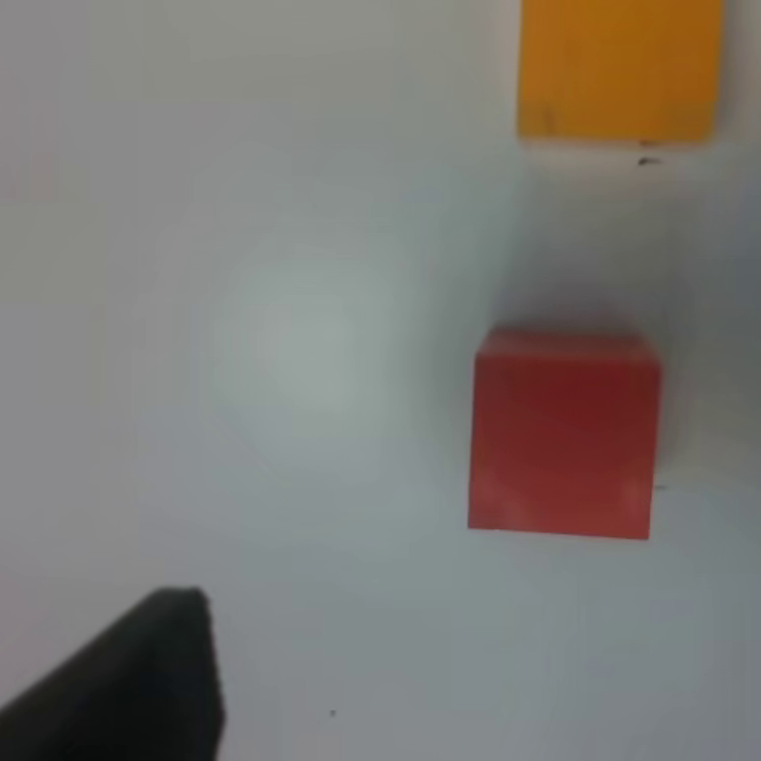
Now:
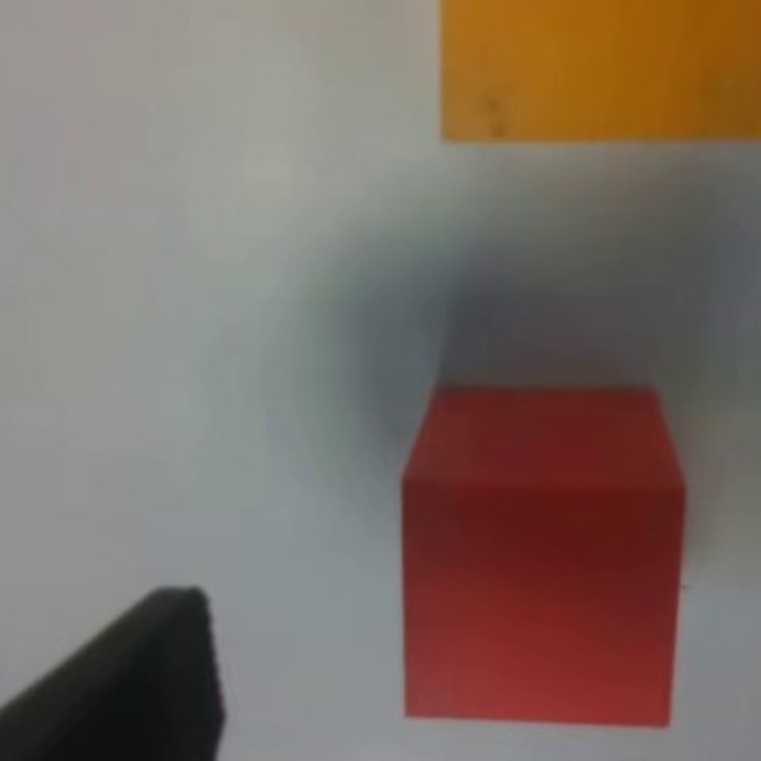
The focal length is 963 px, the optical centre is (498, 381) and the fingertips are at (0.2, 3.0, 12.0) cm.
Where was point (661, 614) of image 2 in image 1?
[643, 457]
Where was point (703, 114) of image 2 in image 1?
[671, 123]
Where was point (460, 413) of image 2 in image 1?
[509, 340]
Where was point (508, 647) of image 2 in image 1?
[541, 474]
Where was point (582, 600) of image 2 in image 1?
[591, 442]
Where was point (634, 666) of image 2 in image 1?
[624, 492]
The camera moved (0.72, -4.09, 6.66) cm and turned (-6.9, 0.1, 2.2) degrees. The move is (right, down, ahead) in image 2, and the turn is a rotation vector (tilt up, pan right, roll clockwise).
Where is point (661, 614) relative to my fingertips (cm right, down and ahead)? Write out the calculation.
Match in image 1: (643, 457)
Lens distortion: small
Corrected for the turn = (643, 457) rotated by (6.9, -0.1, -2.2) degrees = (642, 335)
Parallax in y = 335 − 614 = -279 px
Pixels from centre = 335 − 381 = -46 px
Depth = (focal length × move down − pixels from centre × move ahead) ÷ parallax = (963 × (-4.09) − (-46) × 6.66) ÷ (-279) = (-3938.67 − (-306.36)) ÷ (-279) = -3632.31 ÷ (-279) = 13.0 cm
Right of the camera = (x − centre x) × depth ÷ focal length = (661 − 498) × 13.0 ÷ 963 = 2.2 cm
Down from the camera = (y − centre y) × depth ÷ focal length = (614 − 381) × 13.0 ÷ 963 = 3.1 cm
From the fingertips = (right, down, depth) − fingertips = (2.2, 3.1, 13.0) − (0.2, 3.0, 12.0) = (2.0, 0.1, 1.0) cm
Between the fingers? maybe
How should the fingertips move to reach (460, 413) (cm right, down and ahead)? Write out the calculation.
Match in image 1: (509, 340)
Lens distortion: small
Corrected for the turn = (509, 340) rotated by (6.9, -0.1, -2.2) degrees = (504, 222)
Parallax in y = 222 − 413 = -191 px
Pixels from centre = 222 − 381 = -159 px
Depth = (focal length × move down − pixels from centre × move ahead) ÷ parallax = (963 × (-4.09) − (-159) × 6.66) ÷ (-191) = (-3938.67 − (-1058.94)) ÷ (-191) = -2879.73 ÷ (-191) = 15.1 cm
Right of the camera = (x − centre x) × depth ÷ focal length = (460 − 498) × 15.1 ÷ 963 = -0.6 cm
Down from the camera = (y − centre y) × depth ÷ focal length = (413 − 381) × 15.1 ÷ 963 = 0.5 cm
From the fingertips = (right, down, depth) − fingertips = (-0.6, 0.5, 15.1) − (0.2, 3.0, 12.0) = (-0.8, -2.5, 3.1) cm
Between the fingers? no
